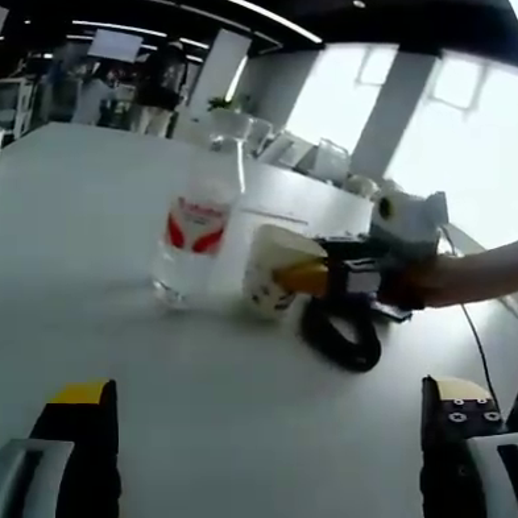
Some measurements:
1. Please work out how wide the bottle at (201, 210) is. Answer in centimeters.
4.5 cm
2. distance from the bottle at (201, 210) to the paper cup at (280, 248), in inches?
3.3 in
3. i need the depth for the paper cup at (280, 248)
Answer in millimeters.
253 mm
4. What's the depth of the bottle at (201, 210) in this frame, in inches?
8.0 in
